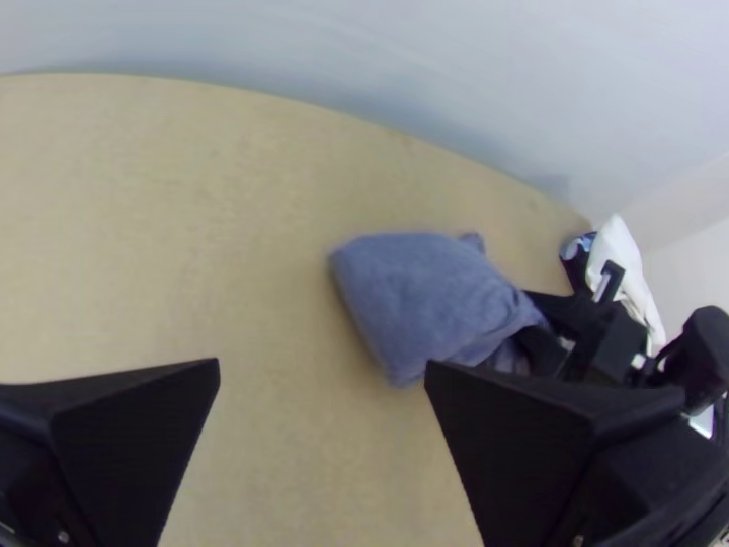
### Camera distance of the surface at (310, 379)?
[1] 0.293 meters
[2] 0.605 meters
1

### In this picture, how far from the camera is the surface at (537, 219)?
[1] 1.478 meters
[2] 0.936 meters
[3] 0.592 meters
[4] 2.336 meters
3

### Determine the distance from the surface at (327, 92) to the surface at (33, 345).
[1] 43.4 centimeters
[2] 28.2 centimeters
1

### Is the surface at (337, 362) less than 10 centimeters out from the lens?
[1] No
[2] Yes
1

